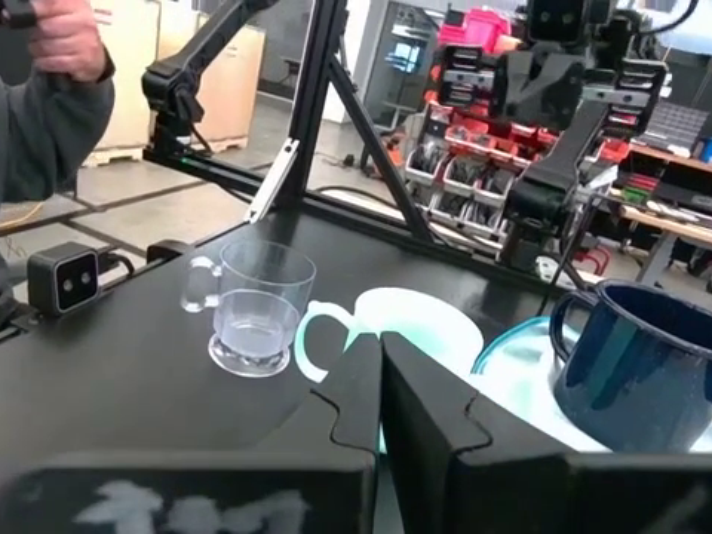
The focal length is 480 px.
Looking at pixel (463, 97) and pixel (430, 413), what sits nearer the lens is pixel (430, 413).
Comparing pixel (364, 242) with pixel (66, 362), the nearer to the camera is pixel (66, 362).
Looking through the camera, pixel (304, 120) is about seventy-one centimetres away.
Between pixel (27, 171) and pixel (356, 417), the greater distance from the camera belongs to pixel (27, 171).
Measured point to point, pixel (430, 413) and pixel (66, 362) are thirty-four centimetres apart.
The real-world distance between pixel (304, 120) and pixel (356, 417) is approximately sixty-nine centimetres.
